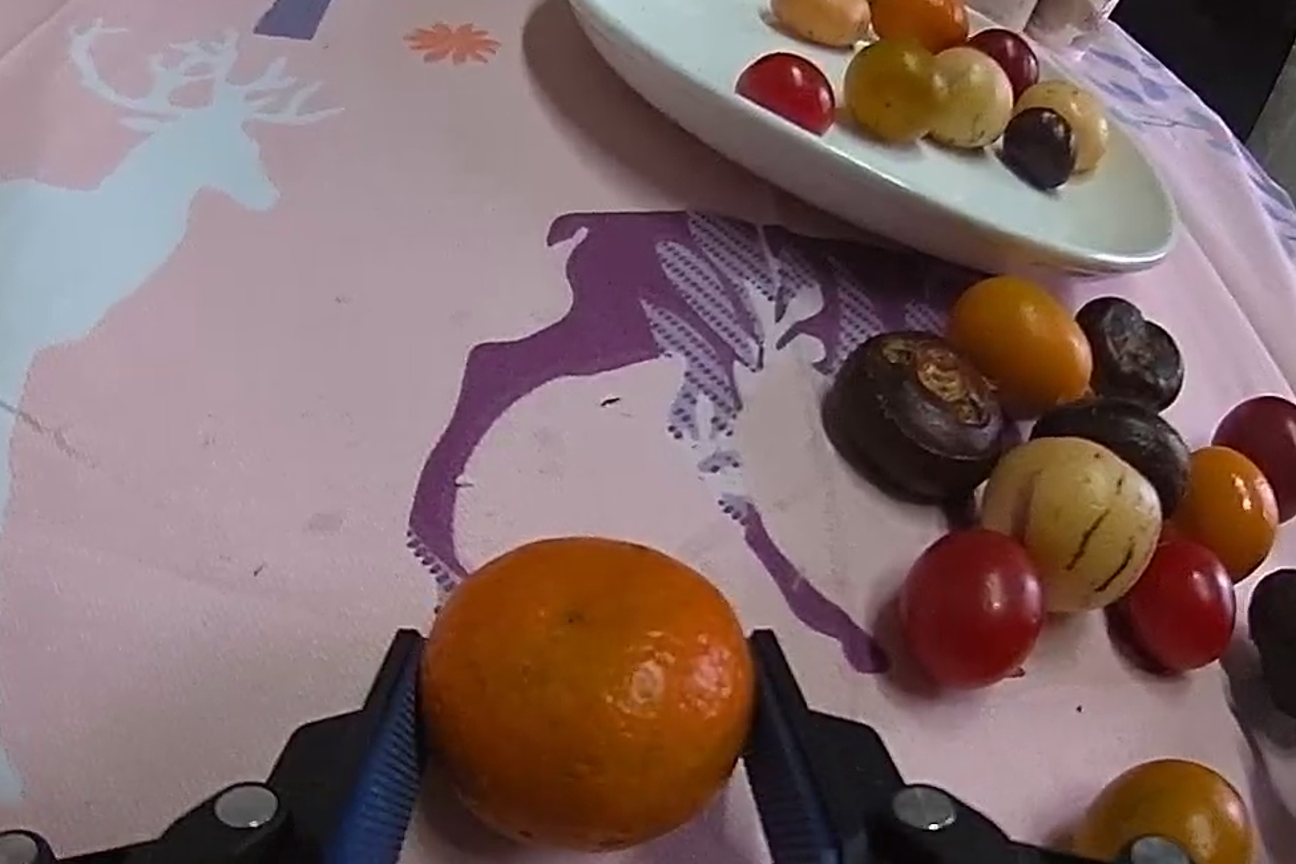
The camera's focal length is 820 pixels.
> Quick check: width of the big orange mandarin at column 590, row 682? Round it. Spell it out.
four centimetres
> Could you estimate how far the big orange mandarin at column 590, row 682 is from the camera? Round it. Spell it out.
nine centimetres
